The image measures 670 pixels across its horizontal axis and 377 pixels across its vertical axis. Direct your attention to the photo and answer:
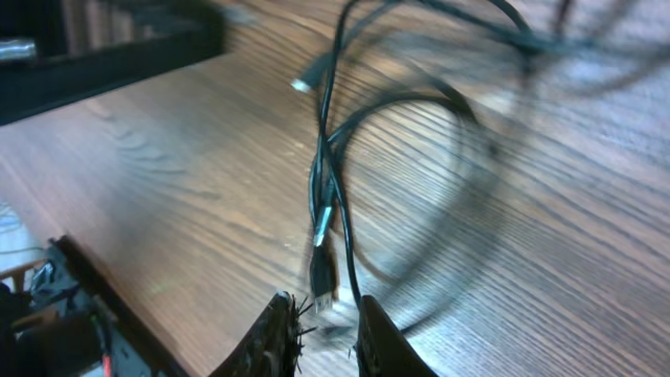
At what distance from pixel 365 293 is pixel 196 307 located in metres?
0.20

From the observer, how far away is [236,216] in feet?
0.98

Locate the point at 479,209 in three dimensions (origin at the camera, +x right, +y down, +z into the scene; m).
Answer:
(0.087, 0.014, 0.199)

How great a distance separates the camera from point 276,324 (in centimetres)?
7.3

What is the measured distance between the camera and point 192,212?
0.33 m

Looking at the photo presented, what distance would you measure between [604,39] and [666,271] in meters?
0.12

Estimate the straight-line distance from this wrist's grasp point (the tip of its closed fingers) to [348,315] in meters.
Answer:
0.17

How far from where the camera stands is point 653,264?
0.16 metres

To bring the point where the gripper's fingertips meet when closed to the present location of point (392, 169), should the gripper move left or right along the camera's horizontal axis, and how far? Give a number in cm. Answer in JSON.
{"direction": "right", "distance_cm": 4.0}

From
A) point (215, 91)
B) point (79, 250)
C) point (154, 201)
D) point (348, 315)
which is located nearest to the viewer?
point (348, 315)

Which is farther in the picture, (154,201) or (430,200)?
(154,201)

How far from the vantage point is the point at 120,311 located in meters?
0.41

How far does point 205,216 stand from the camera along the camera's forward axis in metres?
0.32

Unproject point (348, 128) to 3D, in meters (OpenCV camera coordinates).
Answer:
(0.011, -0.040, 0.235)

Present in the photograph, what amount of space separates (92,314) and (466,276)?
1.333ft

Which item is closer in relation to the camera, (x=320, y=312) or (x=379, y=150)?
(x=379, y=150)

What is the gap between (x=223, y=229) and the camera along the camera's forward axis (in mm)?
309

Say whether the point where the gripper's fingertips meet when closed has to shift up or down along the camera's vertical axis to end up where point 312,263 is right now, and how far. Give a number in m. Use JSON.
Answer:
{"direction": "down", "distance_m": 0.024}

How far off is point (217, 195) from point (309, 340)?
0.488 feet

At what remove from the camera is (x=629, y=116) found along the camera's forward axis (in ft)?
0.53

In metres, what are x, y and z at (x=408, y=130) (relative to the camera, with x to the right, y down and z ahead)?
(0.048, -0.036, 0.214)

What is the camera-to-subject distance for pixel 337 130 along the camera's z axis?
23.9 centimetres

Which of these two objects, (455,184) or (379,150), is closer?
(455,184)

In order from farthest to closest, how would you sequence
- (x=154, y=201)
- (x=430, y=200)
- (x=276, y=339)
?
(x=154, y=201), (x=430, y=200), (x=276, y=339)

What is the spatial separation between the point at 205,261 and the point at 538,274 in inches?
10.86

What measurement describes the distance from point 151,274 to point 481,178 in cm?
35.4

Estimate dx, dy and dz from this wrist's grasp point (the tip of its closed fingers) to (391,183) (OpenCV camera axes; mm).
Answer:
(39, -37, 130)
